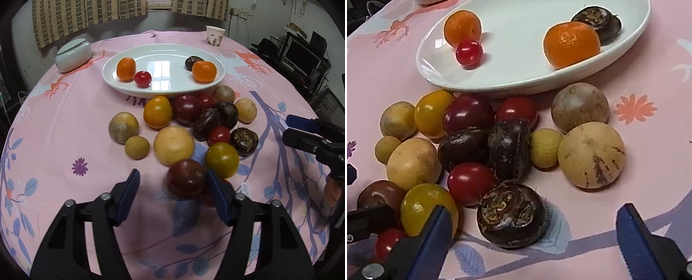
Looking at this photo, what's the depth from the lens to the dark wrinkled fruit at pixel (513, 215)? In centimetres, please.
16.9
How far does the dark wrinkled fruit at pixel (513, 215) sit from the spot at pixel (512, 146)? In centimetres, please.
4.2
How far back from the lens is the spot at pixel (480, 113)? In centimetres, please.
22.5
